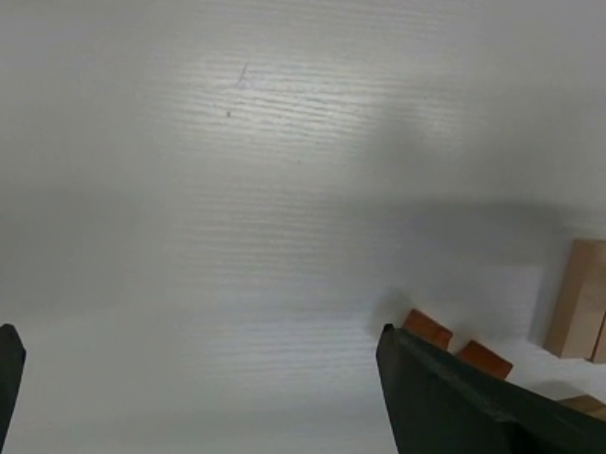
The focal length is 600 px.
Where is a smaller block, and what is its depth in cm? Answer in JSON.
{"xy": [421, 318], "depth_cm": 34.4}
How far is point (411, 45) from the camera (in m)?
0.304
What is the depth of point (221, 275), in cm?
31.6
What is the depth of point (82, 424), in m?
0.321
